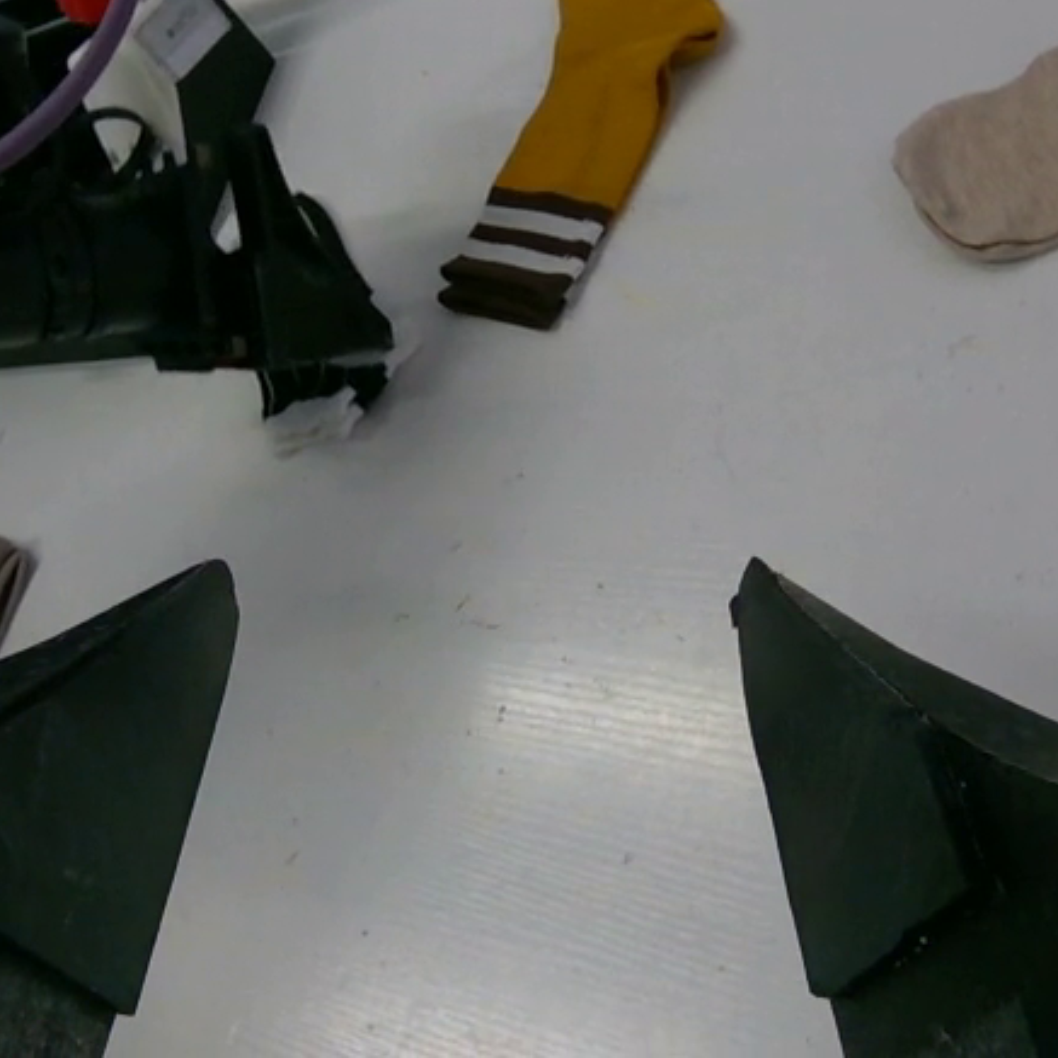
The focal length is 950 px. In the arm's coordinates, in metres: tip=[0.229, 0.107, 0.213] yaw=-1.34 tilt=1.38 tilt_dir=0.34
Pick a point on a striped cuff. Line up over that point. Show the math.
Striped cuff: pixel (531, 245)
Where the gripper would land: (801, 786)
Gap right in the picture ≈ -0.095 m
Gap up in the picture ≈ 0.257 m
Picture right, in the arm's axes = (cos(yaw), sin(yaw)) = (cos(-1.34), sin(-1.34)) = (0.229, -0.973)
Picture up, in the arm's axes = (-sin(yaw), cos(yaw)) = (0.973, 0.229)
Move = gap right × picture right + gap up × picture up = -0.095 × (0.229, -0.973) + 0.257 × (0.973, 0.229) = (0.228, 0.151) m
Target = tip + move = (0.229, 0.107) + (0.228, 0.151) = (0.457, 0.258) m
Length of the move = √(0.228² + 0.151²) = 0.273 m
Lined up to begin with (within 0.02 m)? 0.273 ≥ 0.02, so no
